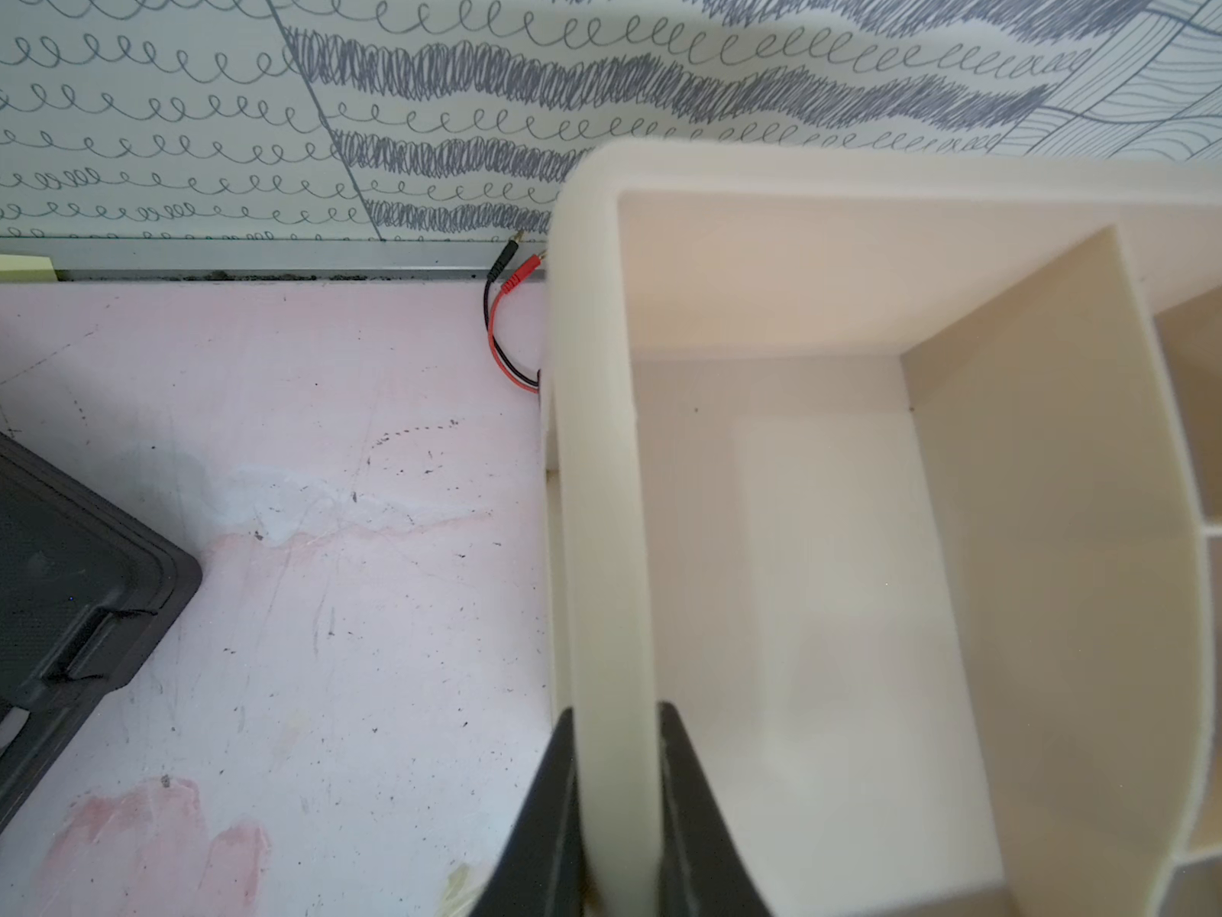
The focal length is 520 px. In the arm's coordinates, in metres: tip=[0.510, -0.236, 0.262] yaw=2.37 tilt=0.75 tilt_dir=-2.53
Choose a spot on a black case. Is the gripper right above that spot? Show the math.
Black case: pixel (40, 590)
Where the gripper would land: (619, 738)
Gap right in the image ≈ -0.237 m
Gap up in the image ≈ 0.027 m
Image right, in the arm's axes = (cos(yaw), sin(yaw)) = (cos(2.37), sin(2.37)) = (-0.717, 0.697)
Image up, in the arm's axes = (-sin(yaw), cos(yaw)) = (-0.697, -0.717)
Move = gap right × image right + gap up × image up = -0.237 × (-0.717, 0.697) + 0.027 × (-0.697, -0.717) = (0.151, -0.185) m
Target = tip + move = (0.510, -0.236) + (0.151, -0.185) = (0.661, -0.421) m
Length of the move = √(0.151² + (-0.185)²) = 0.239 m
Lined up (within 0.02 m)? 0.239 ≥ 0.02, so no
